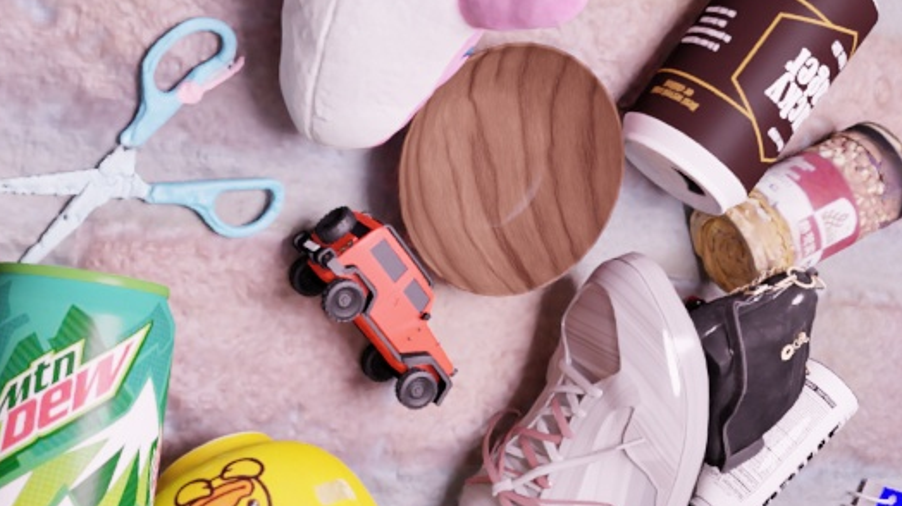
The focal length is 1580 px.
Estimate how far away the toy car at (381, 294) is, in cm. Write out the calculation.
Opposite edges: (304, 230), (444, 398)
Physical size ≈ 10.1 cm
Size in the image = √((444 - 304)² + (398 - 230)²) = 219 px
Distance = focal length · physical size / size in the image = 1580 · 10.1 / 219 = 72.9 cm
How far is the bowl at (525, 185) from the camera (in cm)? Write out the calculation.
Opposite edges: (511, 42), (511, 295)
Physical size ≈ 11.9 cm
Size in the image = 295 - 42 = 253 px
Distance = focal length · physical size / size in the image = 1580 · 11.9 / 253 = 74.3 cm
